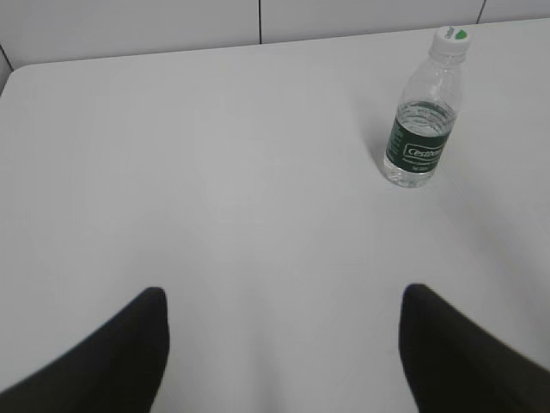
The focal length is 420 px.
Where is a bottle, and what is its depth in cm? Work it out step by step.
Pixel: (424, 115)
Edge pixels: (404, 186), (454, 27)
Size in the image = √((454 - 404)² + (186 - 27)²) = 167 px
Physical size ≈ 17.4 cm
Distance from the camera = focal length × physical size / size in the image = 420 × 17.4 / 167 = 43.8 cm
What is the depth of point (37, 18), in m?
0.659
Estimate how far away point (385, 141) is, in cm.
55.0
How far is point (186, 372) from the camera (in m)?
0.357
